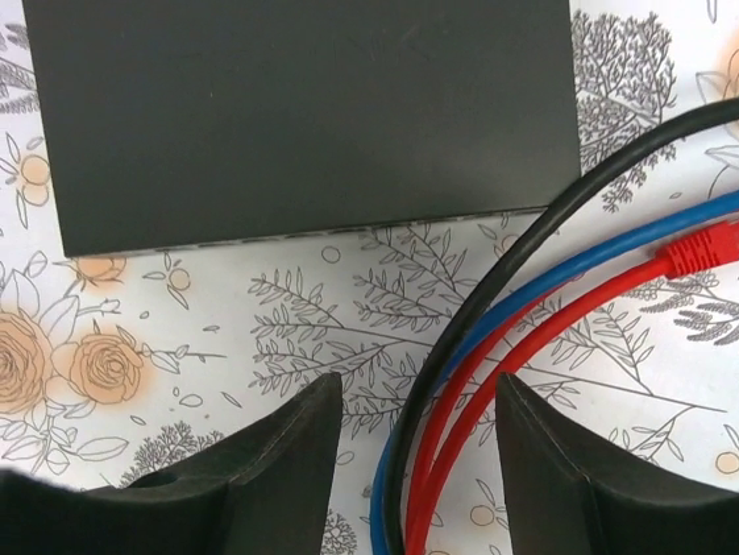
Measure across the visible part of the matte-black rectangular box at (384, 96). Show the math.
True span ~ 15.6 cm
Edge pixels: (44, 127), (572, 79)
Apparent span = sqrt((572 - 44)**2 + (127 - 79)**2) = 530 px
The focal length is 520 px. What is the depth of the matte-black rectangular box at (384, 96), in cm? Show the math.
Distance = focal length * true span / apparent span = 520 * 15.6 / 530 = 15.3 cm
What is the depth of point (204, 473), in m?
0.077
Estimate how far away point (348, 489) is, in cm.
18.8
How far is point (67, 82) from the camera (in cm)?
15.2
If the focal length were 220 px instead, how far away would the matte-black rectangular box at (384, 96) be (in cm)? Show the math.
Distance = focal length * true span / apparent span = 220 * 15.6 / 530 = 6.5 cm
